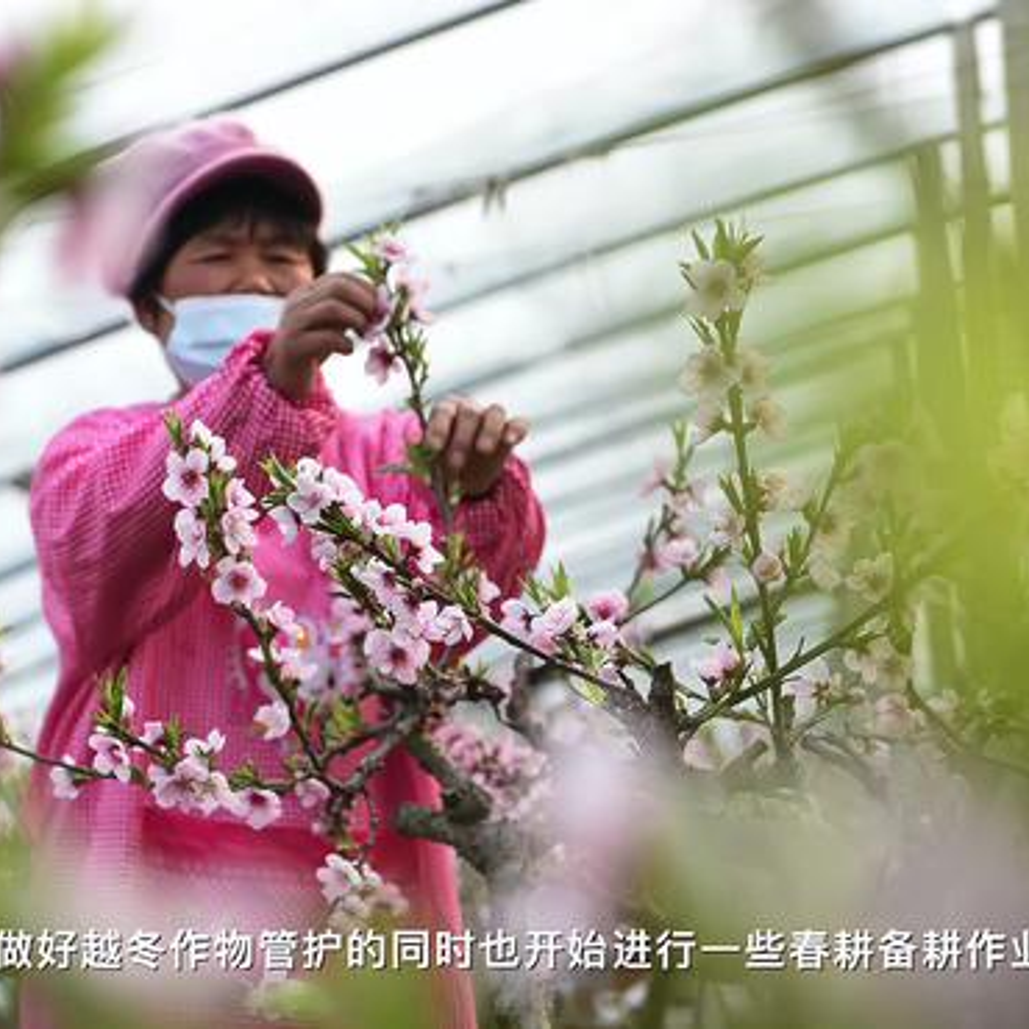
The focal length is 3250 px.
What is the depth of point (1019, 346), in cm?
155.8
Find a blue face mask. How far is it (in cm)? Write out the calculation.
Pixel: (215, 329)
Endpoints: (165, 357), (282, 298)
Size in the image = sqrt((282 - 165)^2 + (357 - 298)^2) = 131 px
Actual size ≈ 14.0 cm
Distance = focal length * actual size / size in the image = 3250 * 14.0 / 131 = 347.3 cm
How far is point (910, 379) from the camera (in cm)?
156.9
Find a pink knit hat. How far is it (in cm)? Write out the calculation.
Pixel: (196, 173)
Endpoints: (107, 273), (276, 151)
Size in the image = sqrt((276 - 107)^2 + (273 - 151)^2) = 208 px
Actual size ≈ 22.9 cm
Distance = focal length * actual size / size in the image = 3250 * 22.9 / 208 = 357.8 cm
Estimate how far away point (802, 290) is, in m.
1.57
